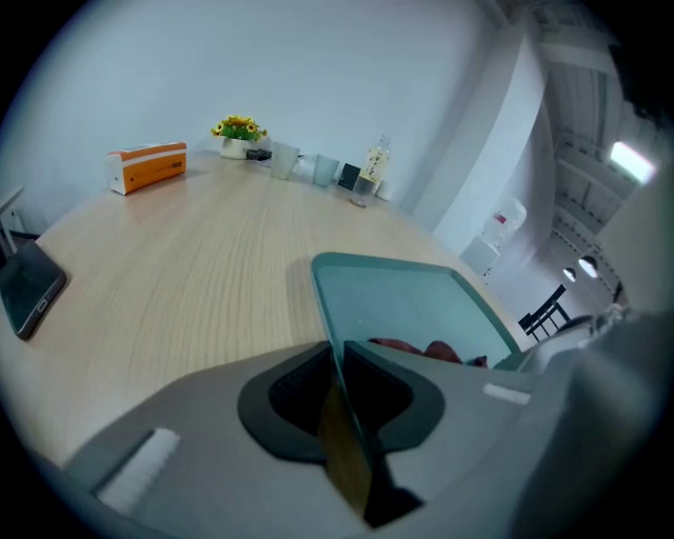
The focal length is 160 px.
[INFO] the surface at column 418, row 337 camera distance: 15 cm
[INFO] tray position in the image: column 421, row 304
